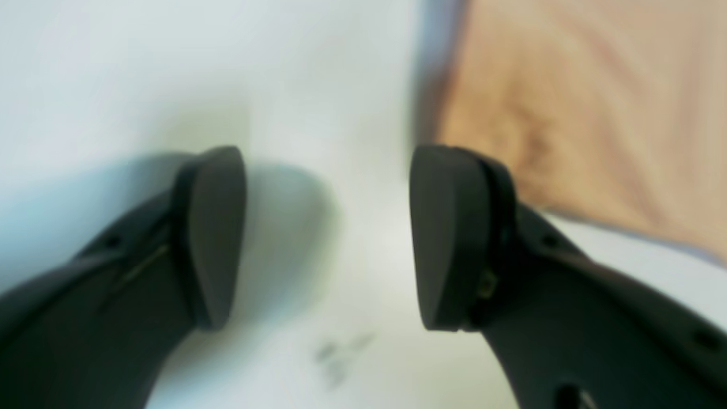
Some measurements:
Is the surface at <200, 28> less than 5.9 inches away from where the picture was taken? yep
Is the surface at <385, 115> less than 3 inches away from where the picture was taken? nope
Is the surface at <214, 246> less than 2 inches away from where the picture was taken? nope
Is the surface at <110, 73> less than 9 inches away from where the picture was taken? yep
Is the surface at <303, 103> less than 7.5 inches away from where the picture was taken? yep
